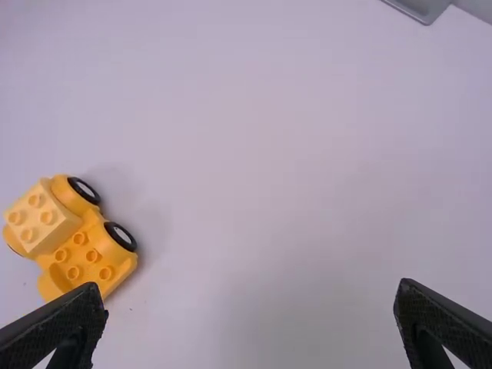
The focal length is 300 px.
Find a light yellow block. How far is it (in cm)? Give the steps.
Position in the image: (41, 223)
Edges: (22, 197), (60, 244)
Apparent span = sqrt((60 - 22)**2 + (244 - 197)**2) = 60 px
Actual span ~ 4.0 cm
Distance = focal length * actual span / apparent span = 300 * 4.0 / 60 = 20.0 cm
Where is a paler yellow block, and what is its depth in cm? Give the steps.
Position in the image: (57, 227)
Edges: (26, 193), (109, 293)
Apparent span = sqrt((109 - 26)**2 + (293 - 193)**2) = 130 px
Actual span ~ 8.7 cm
Distance = focal length * actual span / apparent span = 300 * 8.7 / 130 = 20.1 cm
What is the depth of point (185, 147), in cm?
24.0
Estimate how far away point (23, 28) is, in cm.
29.7
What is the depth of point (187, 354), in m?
0.196
